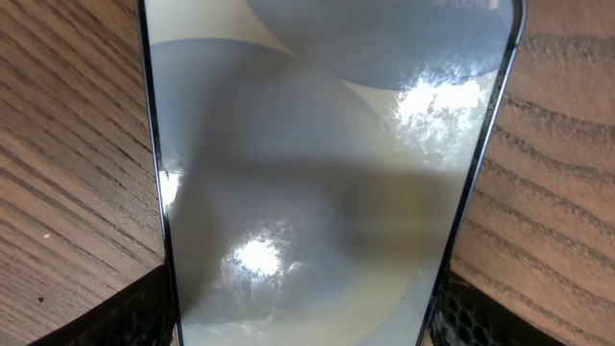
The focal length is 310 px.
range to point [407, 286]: 8.9 cm
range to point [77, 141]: 8.1 cm
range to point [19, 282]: 10.1 cm
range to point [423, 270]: 8.8 cm
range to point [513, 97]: 7.5 cm
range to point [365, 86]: 7.0 cm
